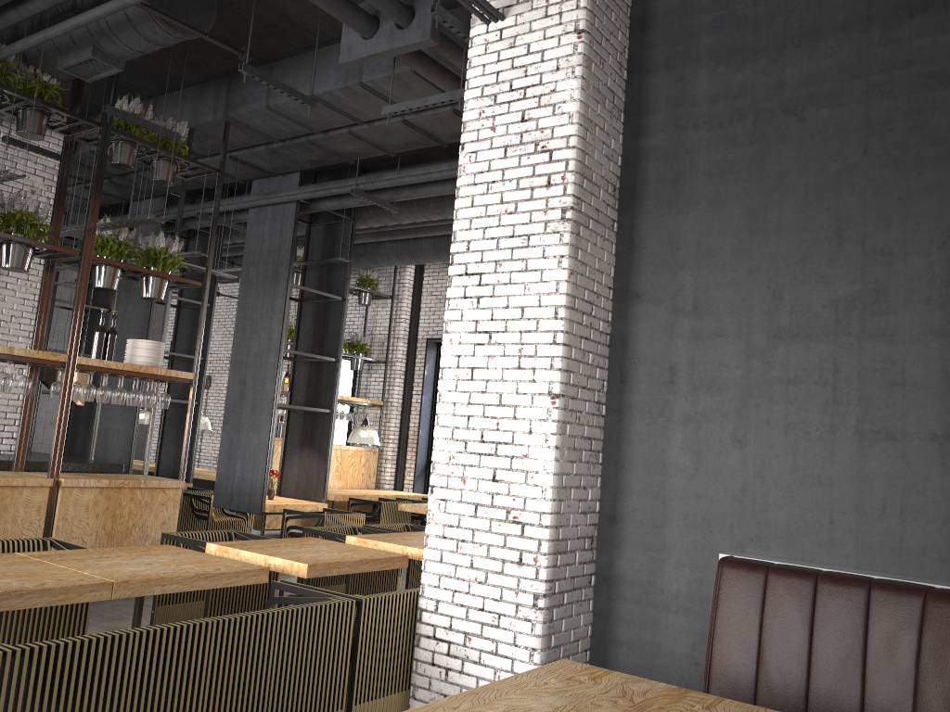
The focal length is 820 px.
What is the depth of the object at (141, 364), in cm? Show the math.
Opposite edges: (123, 363), (162, 364)
Actual size: about 36.1 cm
Size in pixels = sqrt((162 - 123)^2 + (364 - 363)^2) = 39 px
Depth = focal length * actual size / size in pixels = 820 * 36.1 / 39 = 759.0 cm
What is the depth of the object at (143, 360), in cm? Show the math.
Opposite edges: (123, 360), (162, 361)
Actual size: about 36.0 cm
Size in pixels = sqrt((162 - 123)^2 + (361 - 360)^2) = 39 px
Depth = focal length * actual size / size in pixels = 820 * 36.0 / 39 = 756.9 cm
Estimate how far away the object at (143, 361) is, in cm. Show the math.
Opposite edges: (123, 361), (162, 361)
Actual size: about 35.8 cm
Size in pixels = 162 - 123 = 39 px
Depth = focal length * actual size / size in pixels = 820 * 35.8 / 39 = 752.7 cm
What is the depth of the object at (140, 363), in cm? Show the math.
Opposite edges: (123, 362), (162, 363)
Actual size: about 36.2 cm
Size in pixels = sqrt((162 - 123)^2 + (363 - 362)^2) = 39 px
Depth = focal length * actual size / size in pixels = 820 * 36.2 / 39 = 761.1 cm
